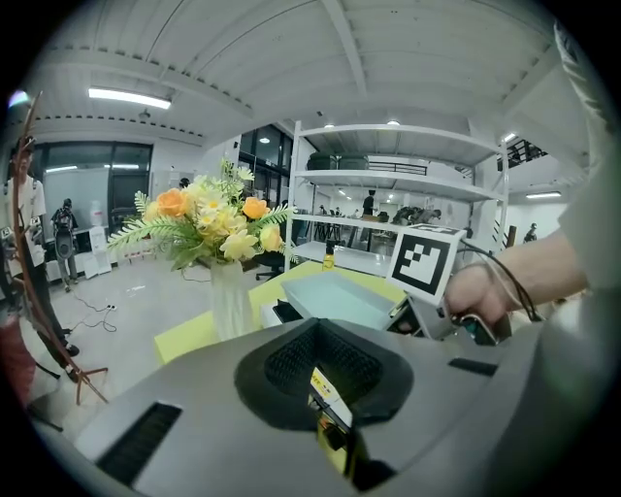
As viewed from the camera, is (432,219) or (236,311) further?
(432,219)

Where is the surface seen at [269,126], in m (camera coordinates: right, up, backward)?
(-1.893, 5.210, -5.052)

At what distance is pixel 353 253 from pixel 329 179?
0.874 m

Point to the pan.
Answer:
(339, 295)

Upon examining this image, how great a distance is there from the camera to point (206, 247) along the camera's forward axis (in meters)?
0.168

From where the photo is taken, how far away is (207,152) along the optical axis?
116.66 inches

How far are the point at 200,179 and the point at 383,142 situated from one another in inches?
65.58

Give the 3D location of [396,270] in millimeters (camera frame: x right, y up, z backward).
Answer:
(96, -26, -156)

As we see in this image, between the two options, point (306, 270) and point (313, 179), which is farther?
point (313, 179)

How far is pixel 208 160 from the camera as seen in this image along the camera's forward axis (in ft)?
10.022

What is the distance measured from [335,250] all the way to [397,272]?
1.554m

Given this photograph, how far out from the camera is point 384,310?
0.294 meters

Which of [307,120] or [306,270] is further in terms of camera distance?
[307,120]

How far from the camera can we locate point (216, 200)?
15.7cm

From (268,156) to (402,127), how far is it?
598.3 cm

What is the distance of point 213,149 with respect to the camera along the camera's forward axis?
3.108 meters

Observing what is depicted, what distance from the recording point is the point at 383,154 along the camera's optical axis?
1.502 m

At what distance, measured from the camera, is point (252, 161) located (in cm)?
471.7
